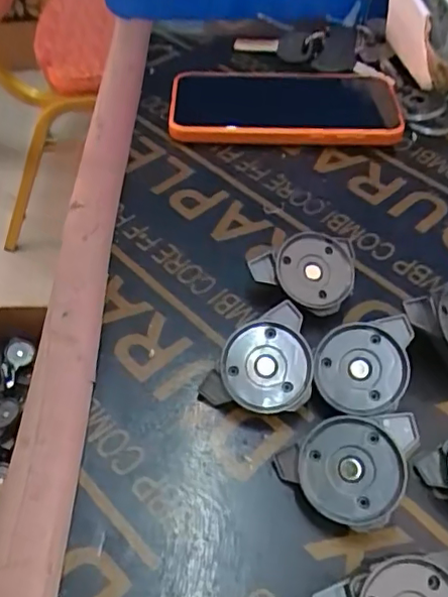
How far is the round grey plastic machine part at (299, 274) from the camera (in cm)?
31.8
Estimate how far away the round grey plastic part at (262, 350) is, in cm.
28.2
